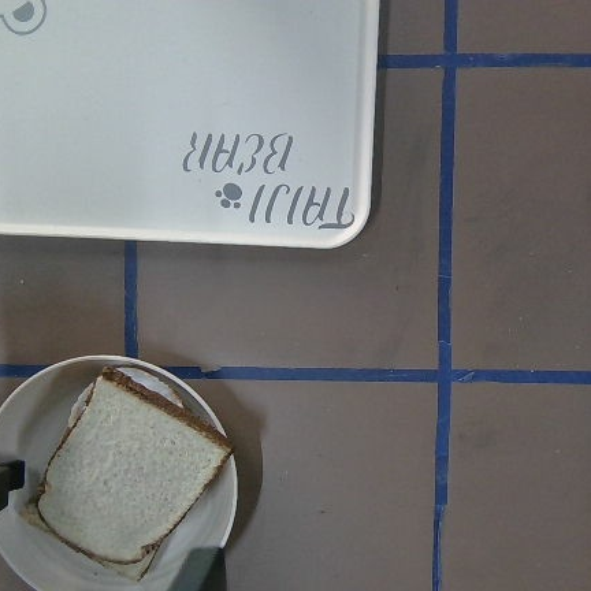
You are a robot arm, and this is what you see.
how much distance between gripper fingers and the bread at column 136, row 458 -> 351 mm
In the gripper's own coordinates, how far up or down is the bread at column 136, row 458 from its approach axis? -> Down 69 mm
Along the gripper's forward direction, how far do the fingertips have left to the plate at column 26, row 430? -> 330 mm
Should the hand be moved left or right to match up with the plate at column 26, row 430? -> Left
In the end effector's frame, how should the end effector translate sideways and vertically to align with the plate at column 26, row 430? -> Left 279 mm; down 59 mm
